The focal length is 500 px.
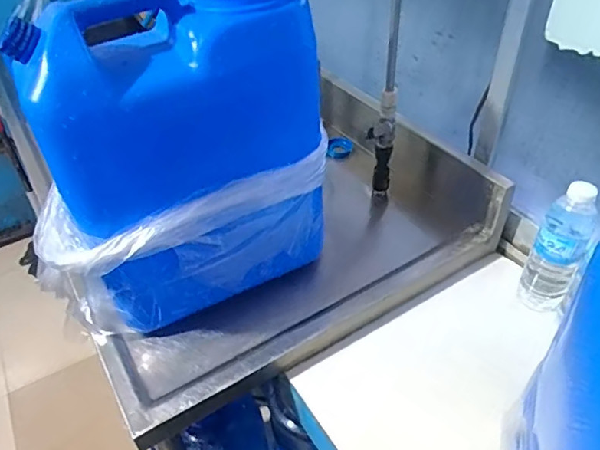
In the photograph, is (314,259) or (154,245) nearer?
(154,245)

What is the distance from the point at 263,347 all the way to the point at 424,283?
0.887 ft

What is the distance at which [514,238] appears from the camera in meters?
0.837

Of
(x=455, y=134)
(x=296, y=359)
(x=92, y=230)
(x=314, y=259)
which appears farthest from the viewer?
(x=455, y=134)

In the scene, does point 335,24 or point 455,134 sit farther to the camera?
point 335,24

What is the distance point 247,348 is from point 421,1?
0.691 m

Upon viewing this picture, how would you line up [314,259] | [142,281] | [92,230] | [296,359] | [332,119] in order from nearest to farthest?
[92,230] < [142,281] < [296,359] < [314,259] < [332,119]

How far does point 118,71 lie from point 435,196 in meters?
0.649

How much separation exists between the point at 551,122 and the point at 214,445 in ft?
2.968

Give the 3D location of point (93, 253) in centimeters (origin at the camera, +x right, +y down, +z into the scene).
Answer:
(-23.4, 3.2, 55.7)

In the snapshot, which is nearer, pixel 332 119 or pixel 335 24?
pixel 332 119

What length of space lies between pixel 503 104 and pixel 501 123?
1.12 inches

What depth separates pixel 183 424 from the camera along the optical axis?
617mm

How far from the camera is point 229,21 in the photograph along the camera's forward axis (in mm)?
513

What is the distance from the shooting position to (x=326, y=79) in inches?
41.35

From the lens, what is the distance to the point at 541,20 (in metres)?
0.662

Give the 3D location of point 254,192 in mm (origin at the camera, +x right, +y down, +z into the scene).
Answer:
(-54, -39, 599)

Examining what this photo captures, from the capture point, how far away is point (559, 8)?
0.642 metres

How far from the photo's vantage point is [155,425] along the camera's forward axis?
60.1 cm

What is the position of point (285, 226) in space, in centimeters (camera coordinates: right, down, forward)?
(-2.0, 0.3, 67.4)

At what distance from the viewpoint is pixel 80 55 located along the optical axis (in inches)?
19.33

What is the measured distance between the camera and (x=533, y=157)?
0.760m

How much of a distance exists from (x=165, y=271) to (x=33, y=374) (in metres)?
1.892
